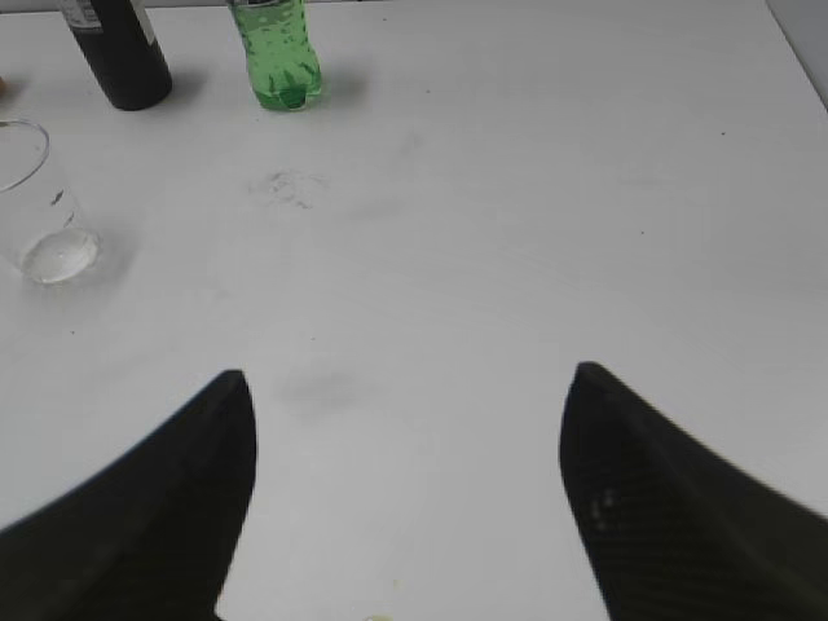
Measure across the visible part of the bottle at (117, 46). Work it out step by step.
Physical size: about 5.9 cm
Opposite edges: (87, 62), (152, 28)
Size in pixels = sqrt((152 - 87)^2 + (62 - 28)^2) = 73 px
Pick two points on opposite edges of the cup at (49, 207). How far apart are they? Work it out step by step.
Physical size: about 9.8 cm
Opposite edges: (49, 141), (49, 283)
Size in pixels = 283 - 141 = 142 px
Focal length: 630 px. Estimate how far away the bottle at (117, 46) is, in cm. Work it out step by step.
Depth = focal length * physical size / size in pixels = 630 * 5.9 / 73 = 50.9 cm
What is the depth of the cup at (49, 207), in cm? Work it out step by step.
Depth = focal length * physical size / size in pixels = 630 * 9.8 / 142 = 43.5 cm
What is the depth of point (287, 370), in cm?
38.6
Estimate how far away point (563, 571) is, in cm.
30.7
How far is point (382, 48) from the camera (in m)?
0.594
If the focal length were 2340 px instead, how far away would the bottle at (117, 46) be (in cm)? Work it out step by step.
Depth = focal length * physical size / size in pixels = 2340 * 5.9 / 73 = 189.1 cm
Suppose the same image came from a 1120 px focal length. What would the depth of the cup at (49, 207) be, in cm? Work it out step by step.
Depth = focal length * physical size / size in pixels = 1120 * 9.8 / 142 = 77.3 cm
